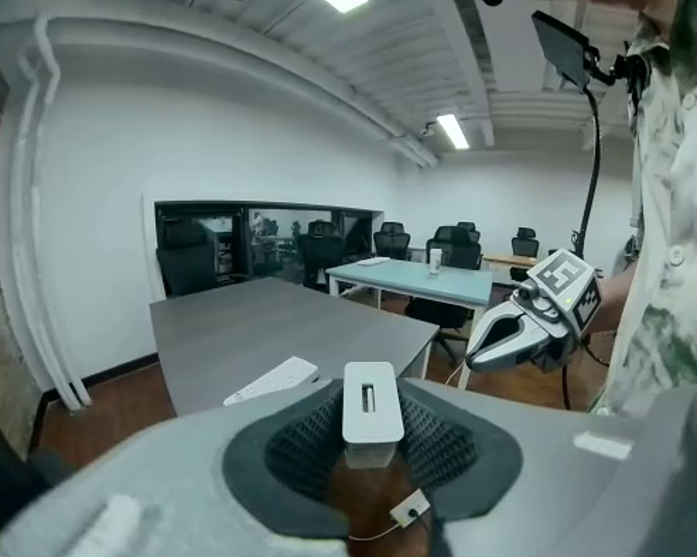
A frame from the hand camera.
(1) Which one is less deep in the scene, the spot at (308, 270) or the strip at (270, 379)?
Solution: strip at (270, 379)
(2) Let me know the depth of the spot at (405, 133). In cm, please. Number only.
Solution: 246.3
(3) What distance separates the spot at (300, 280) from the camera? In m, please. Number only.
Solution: 2.661
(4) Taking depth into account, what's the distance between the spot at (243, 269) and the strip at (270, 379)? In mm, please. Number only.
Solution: 1894
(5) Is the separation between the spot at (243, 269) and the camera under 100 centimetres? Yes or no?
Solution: No
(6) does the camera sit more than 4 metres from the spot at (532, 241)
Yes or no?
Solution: No
